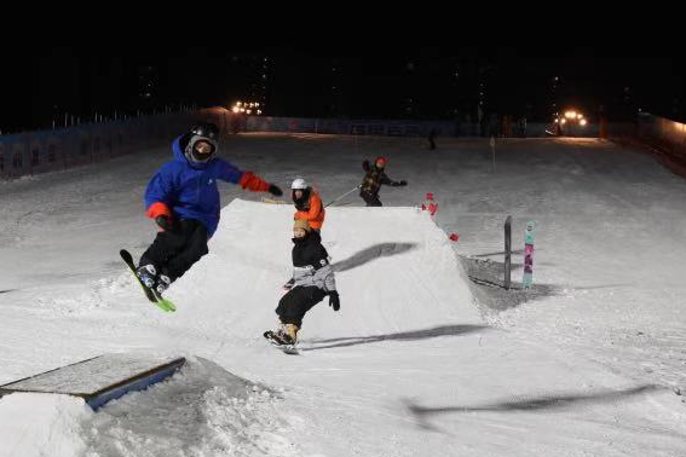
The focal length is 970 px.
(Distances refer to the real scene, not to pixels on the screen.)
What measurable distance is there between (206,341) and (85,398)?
5.90m

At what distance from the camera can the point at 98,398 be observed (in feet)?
22.2

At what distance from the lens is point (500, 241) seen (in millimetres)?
25237

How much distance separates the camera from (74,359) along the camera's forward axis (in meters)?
10.00

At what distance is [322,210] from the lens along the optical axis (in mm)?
11576

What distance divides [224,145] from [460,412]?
40.7 meters

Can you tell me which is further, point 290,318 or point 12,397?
point 290,318

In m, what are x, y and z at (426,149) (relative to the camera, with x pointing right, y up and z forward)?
(4.07, 3.87, 47.20)

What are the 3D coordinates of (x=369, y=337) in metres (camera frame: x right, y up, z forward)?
(0.38, -1.54, 13.72)

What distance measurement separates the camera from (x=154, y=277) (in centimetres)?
926

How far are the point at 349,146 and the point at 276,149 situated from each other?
396 cm

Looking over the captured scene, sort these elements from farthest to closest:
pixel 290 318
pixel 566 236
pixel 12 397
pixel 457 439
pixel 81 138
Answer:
pixel 81 138
pixel 566 236
pixel 290 318
pixel 457 439
pixel 12 397

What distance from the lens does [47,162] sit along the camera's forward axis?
35382 mm

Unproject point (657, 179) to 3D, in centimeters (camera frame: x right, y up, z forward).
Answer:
(1161, 181, 3575)

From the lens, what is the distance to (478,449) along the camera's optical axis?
25.1 ft

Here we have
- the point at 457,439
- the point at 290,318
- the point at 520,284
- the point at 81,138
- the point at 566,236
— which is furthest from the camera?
the point at 81,138

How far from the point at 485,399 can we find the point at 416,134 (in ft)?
168

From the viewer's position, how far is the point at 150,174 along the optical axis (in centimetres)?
3633

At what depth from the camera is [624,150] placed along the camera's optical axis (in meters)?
46.0

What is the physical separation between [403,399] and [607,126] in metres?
50.3

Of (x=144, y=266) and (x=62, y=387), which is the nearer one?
(x=62, y=387)

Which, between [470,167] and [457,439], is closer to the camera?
[457,439]

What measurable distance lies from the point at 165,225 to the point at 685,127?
3878 centimetres
